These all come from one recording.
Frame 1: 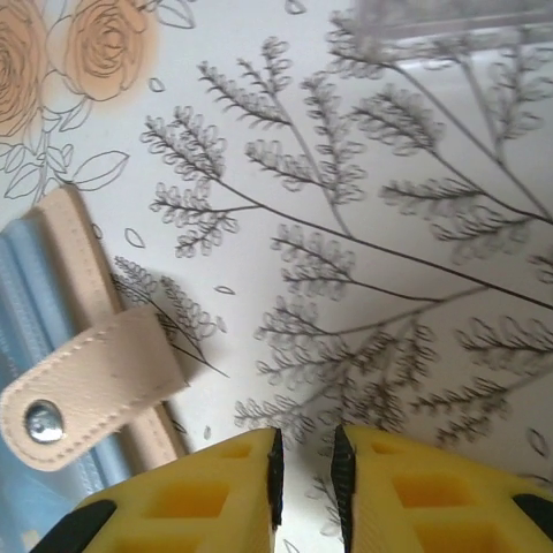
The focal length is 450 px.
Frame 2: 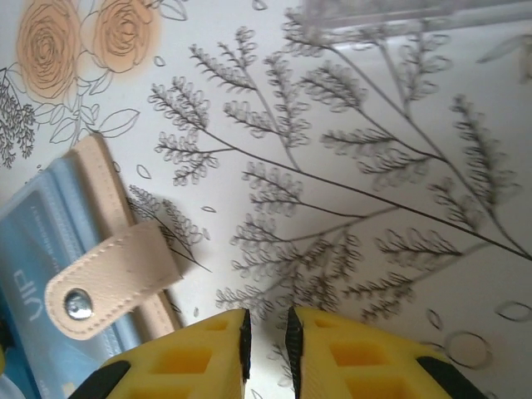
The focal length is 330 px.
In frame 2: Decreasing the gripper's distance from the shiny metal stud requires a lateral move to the left.
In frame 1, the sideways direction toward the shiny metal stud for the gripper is left.
